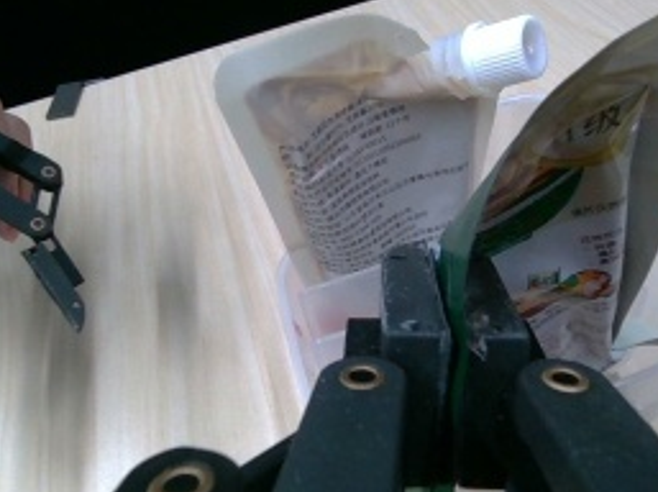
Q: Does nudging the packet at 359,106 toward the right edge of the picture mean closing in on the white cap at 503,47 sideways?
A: yes
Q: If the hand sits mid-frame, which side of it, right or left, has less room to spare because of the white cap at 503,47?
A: right
